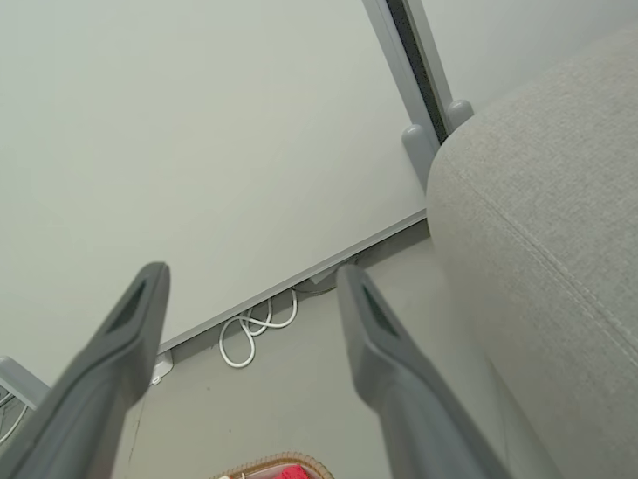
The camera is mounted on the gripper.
Operator: Which of the two, pixel <511, 354> or pixel <433, 45>, is further from the camera?
Robot: pixel <433, 45>
Operator: Which is farther away in this picture, pixel <321, 338> or pixel <545, 365>?
Robot: pixel <321, 338>
Operator: Depth of pixel <97, 358> from the viewer? A rough figure will do. Write numbers in words.
Robot: seven centimetres
Operator: distance from camera to pixel <530, 55>? A rough figure will do. Write numbers in words.
Robot: seventy-two centimetres
Operator: Tell me how far into the scene pixel <364, 114> sits, measured from the camera. A rough figure will do. Write numbers in words.
Robot: seventy-two centimetres
Operator: Say how far pixel <511, 354> is from pixel <530, 55>. A rough figure will do. Write numbers in words.
Robot: fifty-six centimetres
